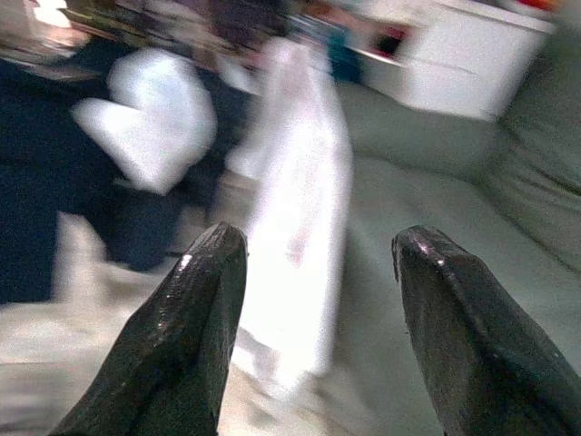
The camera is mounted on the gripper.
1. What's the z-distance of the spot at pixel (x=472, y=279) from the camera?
6.9 cm
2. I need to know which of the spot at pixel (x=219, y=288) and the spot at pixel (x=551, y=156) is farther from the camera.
the spot at pixel (x=551, y=156)
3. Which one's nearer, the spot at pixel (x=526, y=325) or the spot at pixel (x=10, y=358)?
the spot at pixel (x=526, y=325)
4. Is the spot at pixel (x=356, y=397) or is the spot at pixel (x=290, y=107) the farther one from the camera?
the spot at pixel (x=356, y=397)
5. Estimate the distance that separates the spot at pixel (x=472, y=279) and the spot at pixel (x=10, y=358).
113.0 cm
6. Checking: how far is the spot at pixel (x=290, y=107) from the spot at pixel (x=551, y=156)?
73.2 cm
